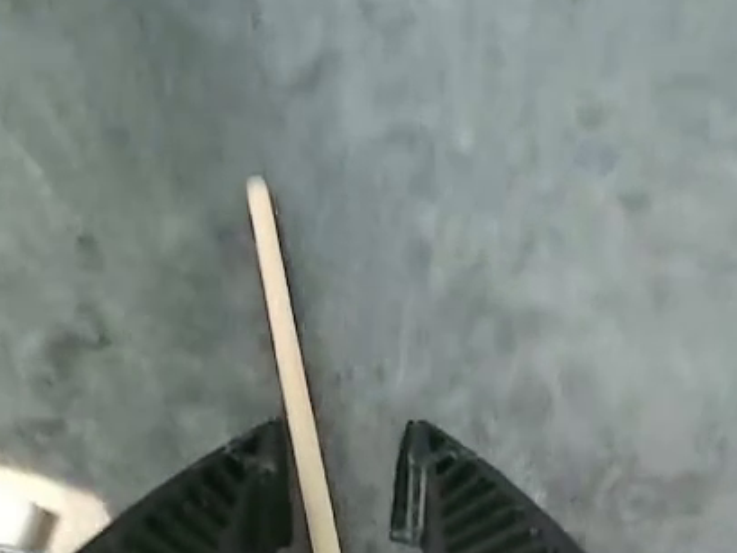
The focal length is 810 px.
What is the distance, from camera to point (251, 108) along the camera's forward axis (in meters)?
0.211

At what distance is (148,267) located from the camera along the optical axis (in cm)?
19.5

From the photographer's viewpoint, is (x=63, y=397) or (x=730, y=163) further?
(x=730, y=163)

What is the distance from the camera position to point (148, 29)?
0.221m

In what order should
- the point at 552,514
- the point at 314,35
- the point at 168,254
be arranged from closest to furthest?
the point at 552,514 < the point at 168,254 < the point at 314,35

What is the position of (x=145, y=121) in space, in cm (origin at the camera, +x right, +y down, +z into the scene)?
(-5.8, -4.0, 21.0)

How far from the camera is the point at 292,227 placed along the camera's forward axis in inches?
7.82

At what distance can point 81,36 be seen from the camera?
0.723ft

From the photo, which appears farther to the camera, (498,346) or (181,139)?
(181,139)

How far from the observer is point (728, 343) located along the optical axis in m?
0.186

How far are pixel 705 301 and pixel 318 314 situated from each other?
0.090m

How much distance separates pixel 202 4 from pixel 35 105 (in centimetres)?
5.2

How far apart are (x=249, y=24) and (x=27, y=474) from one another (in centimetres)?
12.8

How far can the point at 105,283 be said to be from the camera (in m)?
0.193

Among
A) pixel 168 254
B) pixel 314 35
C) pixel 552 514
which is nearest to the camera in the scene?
pixel 552 514

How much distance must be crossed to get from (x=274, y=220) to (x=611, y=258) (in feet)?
0.267

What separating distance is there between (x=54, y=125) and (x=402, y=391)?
0.372 feet

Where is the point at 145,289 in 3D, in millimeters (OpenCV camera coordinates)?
(-53, 3, 193)

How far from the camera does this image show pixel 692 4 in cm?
22.5

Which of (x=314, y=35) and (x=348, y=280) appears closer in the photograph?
(x=348, y=280)

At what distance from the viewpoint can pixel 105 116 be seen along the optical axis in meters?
0.211

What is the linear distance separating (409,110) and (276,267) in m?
0.055

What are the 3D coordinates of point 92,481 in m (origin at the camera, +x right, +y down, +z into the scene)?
(-0.060, 0.045, 0.176)
